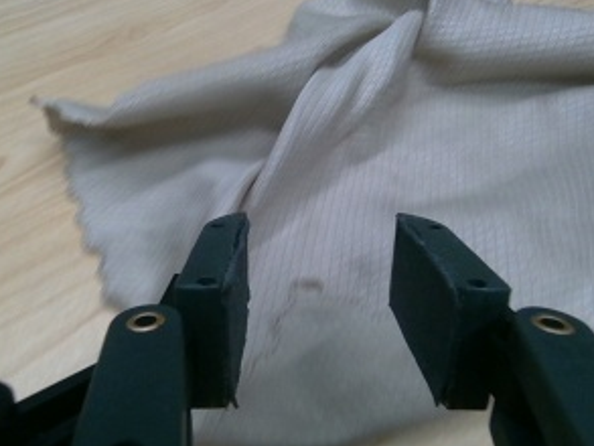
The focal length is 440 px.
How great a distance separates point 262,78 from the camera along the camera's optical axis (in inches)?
6.91

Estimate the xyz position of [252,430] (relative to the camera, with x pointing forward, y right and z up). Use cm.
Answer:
(11.8, -1.2, -5.6)

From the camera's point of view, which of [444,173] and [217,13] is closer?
[444,173]

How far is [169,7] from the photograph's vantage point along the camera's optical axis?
261mm

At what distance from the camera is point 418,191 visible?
0.167 metres

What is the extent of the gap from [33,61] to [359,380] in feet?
0.763

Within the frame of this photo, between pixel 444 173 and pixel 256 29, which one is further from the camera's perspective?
pixel 256 29

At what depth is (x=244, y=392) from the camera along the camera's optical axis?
4.90 inches

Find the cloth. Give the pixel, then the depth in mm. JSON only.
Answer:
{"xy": [475, 165], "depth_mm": 174}

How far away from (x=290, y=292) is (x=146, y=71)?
0.147m

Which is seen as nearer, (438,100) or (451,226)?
(451,226)

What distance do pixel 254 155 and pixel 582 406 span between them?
14.7 centimetres

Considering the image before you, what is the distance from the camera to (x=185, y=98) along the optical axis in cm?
17.7

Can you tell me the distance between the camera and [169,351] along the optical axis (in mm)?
63

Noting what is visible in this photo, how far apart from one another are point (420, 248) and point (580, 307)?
8.2 cm

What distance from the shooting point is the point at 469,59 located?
196mm

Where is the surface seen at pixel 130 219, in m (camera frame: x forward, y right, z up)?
(0.163, -0.063, 0.001)

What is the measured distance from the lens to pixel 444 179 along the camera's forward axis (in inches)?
6.70
